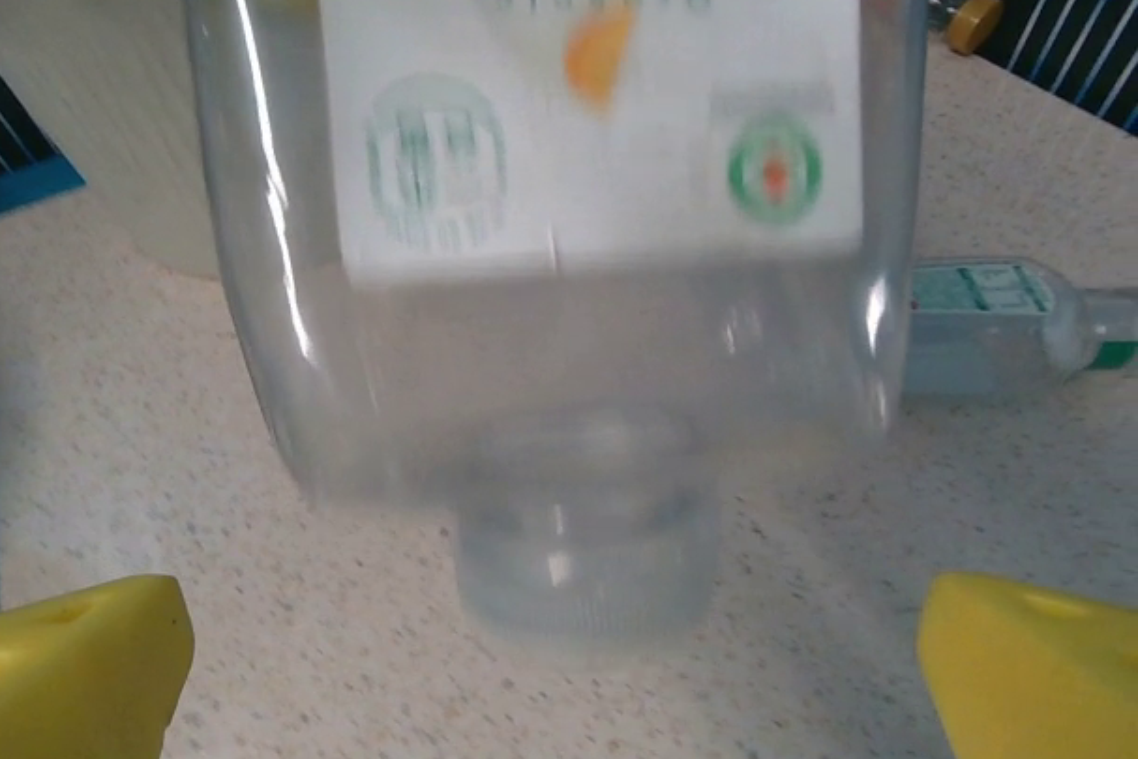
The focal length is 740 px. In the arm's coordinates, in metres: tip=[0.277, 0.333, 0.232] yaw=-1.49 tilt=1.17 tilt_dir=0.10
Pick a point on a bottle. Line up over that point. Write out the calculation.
Bottle: at (1002, 327)
Going straight down, the gripper lands: below the image
Error right in the image: about 0.190 m
Error up in the image: about 0.175 m
Image right, in the arm's axes = (cos(yaw), sin(yaw)) = (cos(-1.49), sin(-1.49)) = (0.081, -0.997)
Image up, in the arm's axes = (-sin(yaw), cos(yaw)) = (0.997, 0.081)
Move = error right * image right + error up * image up = 0.190 * (0.081, -0.997) + 0.175 * (0.997, 0.081) = (0.190, -0.175) m
New position = tip + move = (0.277, 0.333) + (0.190, -0.175) = (0.467, 0.158) m
Length of the move = sqrt(0.190^2 + (-0.175)^2) = 0.258 m
Lined up before moving (within 0.02 m)? 0.258 >= 0.02, so no
